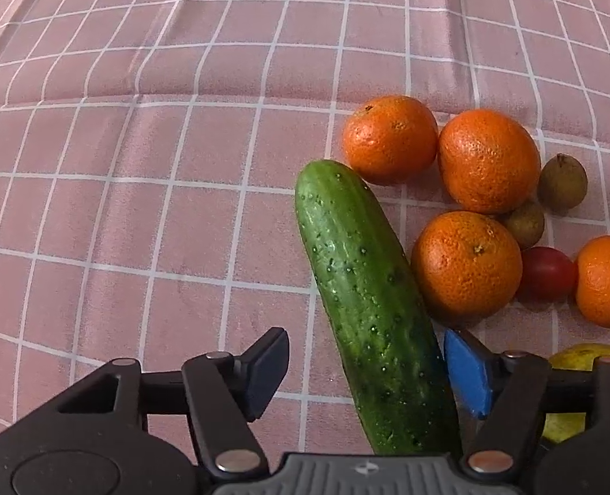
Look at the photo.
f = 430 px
Find the distance between the point at (455, 97) and the camera. (in centimetres) No need to be exact. Spell it out. twenty-one centimetres
How far does the point at (470, 365) lie from the point of view of this shot? (in centimetres) No need to be exact. Spell it out. eleven centimetres
How far is the point at (470, 365) to the point at (139, 27)? (in centimetres) No need to be exact. Spell it out. twenty-eight centimetres
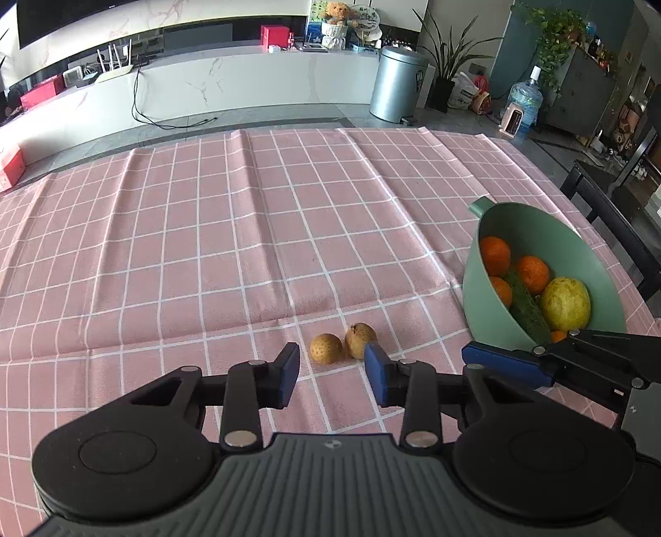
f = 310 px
Find the distance between the point at (546, 381) and the camera. (in centimetres) No need to be exact. Spell it out. twelve centimetres
How far does the point at (578, 333) lie from the point of view of this shot? (in centimetres) No need to be exact. Spell it out. thirteen centimetres
How far is the point at (578, 333) to the point at (546, 381)? (in centimetres) No need to be exact. Spell it out. four centimetres
